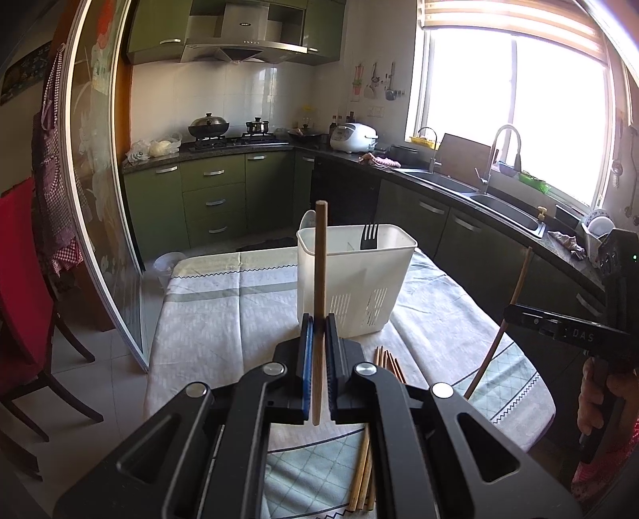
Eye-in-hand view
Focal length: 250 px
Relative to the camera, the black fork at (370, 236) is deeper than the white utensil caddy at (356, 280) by 4.5 cm.
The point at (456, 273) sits 93.9 cm from the camera.
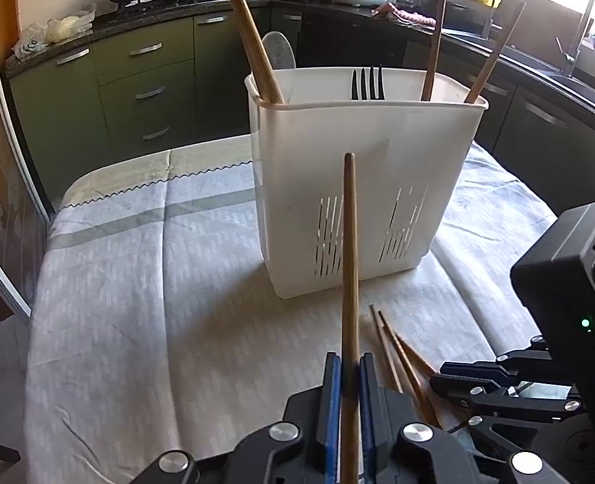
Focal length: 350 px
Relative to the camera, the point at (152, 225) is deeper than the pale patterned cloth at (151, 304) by 6.9 cm.
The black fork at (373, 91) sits 22.6 cm from the camera.
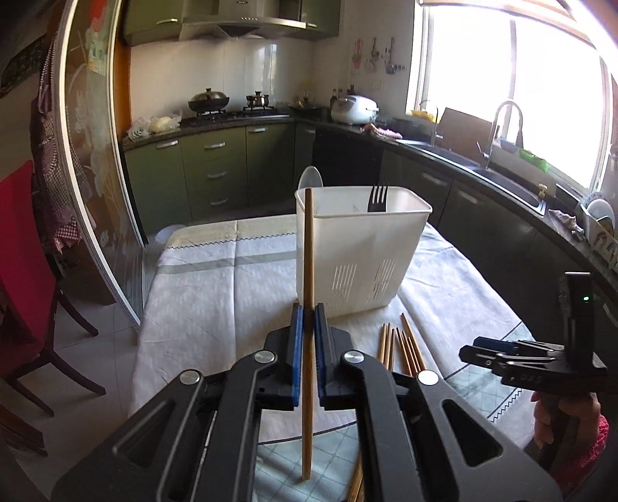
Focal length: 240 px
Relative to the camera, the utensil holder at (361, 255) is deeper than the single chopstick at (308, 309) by 12.2 cm.
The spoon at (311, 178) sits 23.8 cm from the camera.
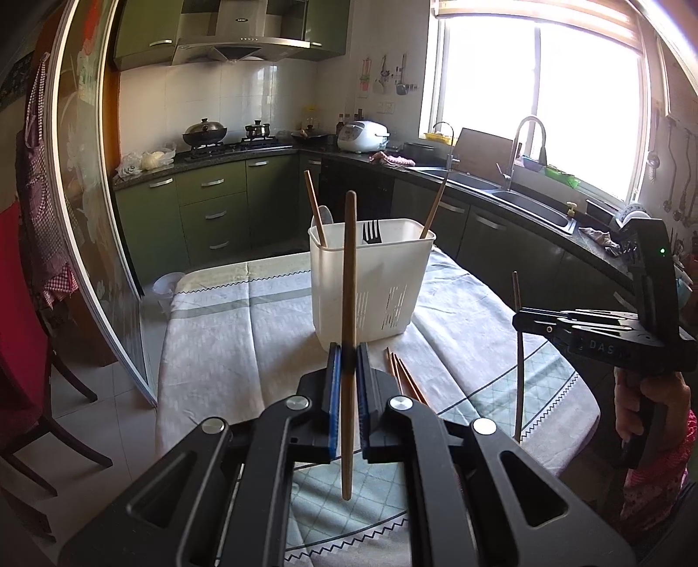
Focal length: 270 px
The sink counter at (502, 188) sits 113.7 cm from the camera.
